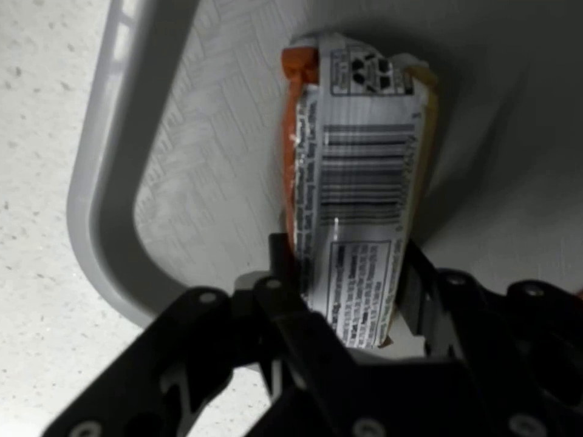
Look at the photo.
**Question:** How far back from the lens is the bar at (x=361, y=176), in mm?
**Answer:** 127

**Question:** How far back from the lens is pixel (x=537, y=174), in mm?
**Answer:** 161

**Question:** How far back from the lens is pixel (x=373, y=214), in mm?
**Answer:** 133

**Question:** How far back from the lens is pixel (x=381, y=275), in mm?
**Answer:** 145

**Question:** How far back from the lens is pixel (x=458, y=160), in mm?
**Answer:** 159

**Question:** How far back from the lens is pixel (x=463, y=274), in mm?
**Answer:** 130

